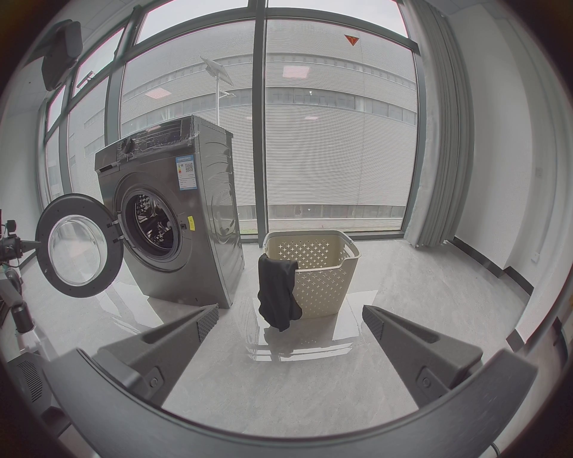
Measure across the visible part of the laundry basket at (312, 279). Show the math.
Real size ≈ 41.3 cm
Edge pixels: (310, 230), (314, 317)
Apparent size = √((314 − 310)² + (317 − 230)²) = 87 px
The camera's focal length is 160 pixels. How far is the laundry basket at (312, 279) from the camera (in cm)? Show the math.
Depth = focal length × real size ÷ apparent size = 160 × 41.3 ÷ 87 = 76.0 cm
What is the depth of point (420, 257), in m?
1.077
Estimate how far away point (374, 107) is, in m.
0.982
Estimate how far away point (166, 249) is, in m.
0.629
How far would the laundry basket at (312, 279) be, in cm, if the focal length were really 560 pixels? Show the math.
Depth = focal length × real size ÷ apparent size = 560 × 41.3 ÷ 87 = 265.8 cm
